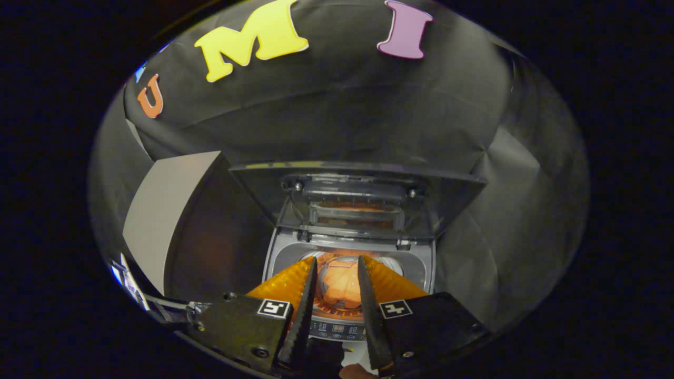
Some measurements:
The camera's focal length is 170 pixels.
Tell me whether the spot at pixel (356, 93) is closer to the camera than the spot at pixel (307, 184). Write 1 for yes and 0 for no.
0
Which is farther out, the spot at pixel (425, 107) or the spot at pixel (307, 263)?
spot at pixel (425, 107)
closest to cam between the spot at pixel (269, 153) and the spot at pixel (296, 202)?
spot at pixel (296, 202)
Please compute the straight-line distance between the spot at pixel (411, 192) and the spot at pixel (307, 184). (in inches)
5.5
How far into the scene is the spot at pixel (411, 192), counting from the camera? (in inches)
8.3
